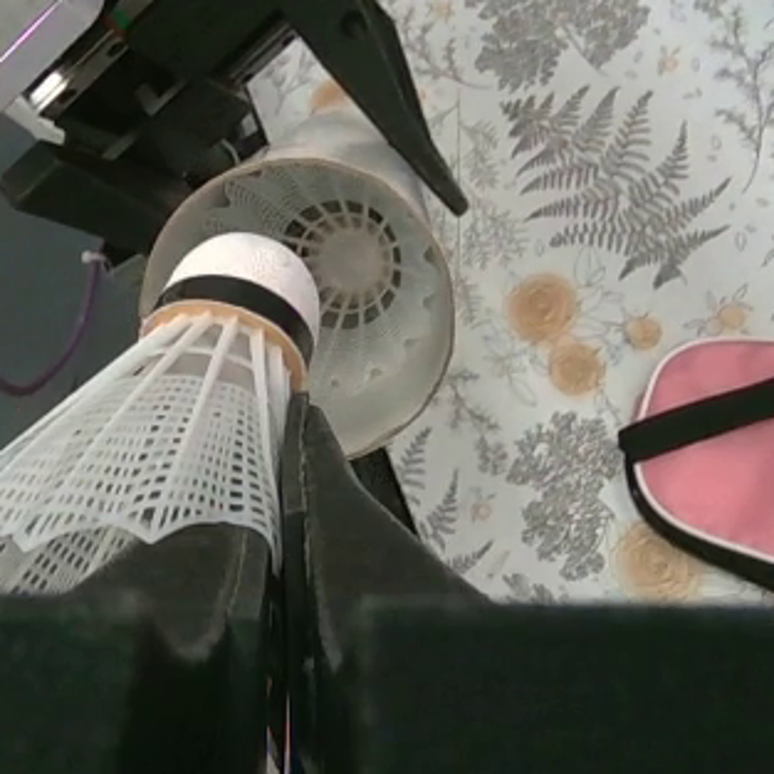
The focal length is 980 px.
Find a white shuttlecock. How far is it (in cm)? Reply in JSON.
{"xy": [332, 194], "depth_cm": 20.3}
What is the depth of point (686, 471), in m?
0.45
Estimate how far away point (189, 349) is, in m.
0.13
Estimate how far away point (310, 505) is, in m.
0.10
